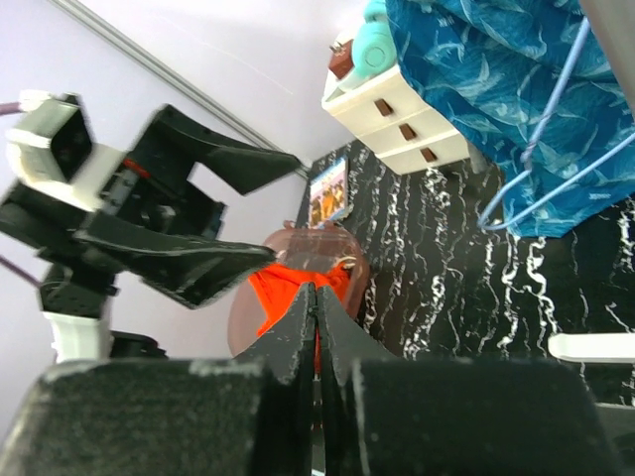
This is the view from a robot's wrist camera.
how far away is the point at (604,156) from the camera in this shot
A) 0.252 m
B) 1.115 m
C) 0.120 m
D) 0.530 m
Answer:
D
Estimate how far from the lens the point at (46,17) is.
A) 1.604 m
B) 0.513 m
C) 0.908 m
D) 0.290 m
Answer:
C
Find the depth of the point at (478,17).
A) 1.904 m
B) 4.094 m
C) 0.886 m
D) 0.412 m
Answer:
D
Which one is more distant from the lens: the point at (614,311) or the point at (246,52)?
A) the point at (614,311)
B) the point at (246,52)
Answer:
B
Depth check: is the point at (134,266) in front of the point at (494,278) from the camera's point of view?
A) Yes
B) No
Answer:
A
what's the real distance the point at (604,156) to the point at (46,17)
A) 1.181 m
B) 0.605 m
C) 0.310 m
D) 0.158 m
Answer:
A
